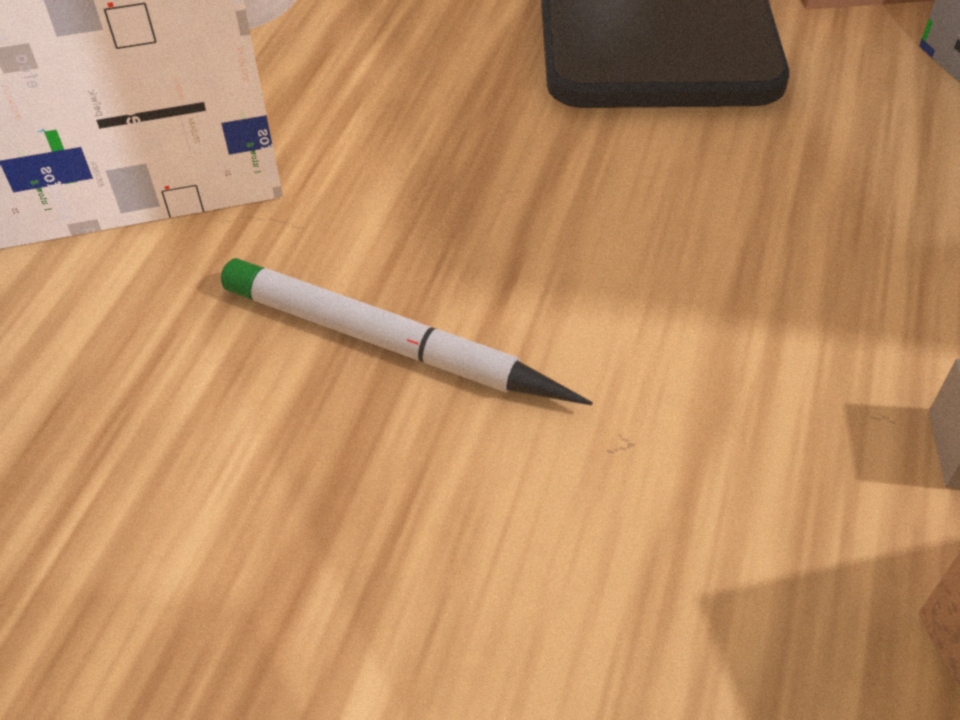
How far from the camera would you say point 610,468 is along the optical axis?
0.229 metres

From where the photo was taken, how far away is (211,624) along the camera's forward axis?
20.8 cm

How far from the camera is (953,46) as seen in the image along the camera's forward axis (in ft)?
1.010

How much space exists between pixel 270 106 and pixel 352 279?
2.88 inches

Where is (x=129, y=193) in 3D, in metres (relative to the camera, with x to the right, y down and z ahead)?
(-0.087, -0.041, 0.269)

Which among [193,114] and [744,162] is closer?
[193,114]

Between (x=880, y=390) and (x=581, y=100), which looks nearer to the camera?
(x=880, y=390)

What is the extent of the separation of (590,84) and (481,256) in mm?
66

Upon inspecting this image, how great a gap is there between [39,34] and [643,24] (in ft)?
0.552

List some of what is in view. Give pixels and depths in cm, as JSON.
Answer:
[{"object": "pen", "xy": [391, 331], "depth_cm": 24.4}]

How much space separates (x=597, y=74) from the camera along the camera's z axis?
0.302 metres

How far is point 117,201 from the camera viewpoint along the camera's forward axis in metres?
0.270

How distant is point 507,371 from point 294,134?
0.107 m

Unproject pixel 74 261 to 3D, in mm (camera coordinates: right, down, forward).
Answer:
(-101, -24, 269)

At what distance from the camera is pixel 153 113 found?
25.3 cm

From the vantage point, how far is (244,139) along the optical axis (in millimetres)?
265

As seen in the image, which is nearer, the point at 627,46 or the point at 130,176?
the point at 130,176

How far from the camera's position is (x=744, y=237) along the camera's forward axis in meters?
0.272
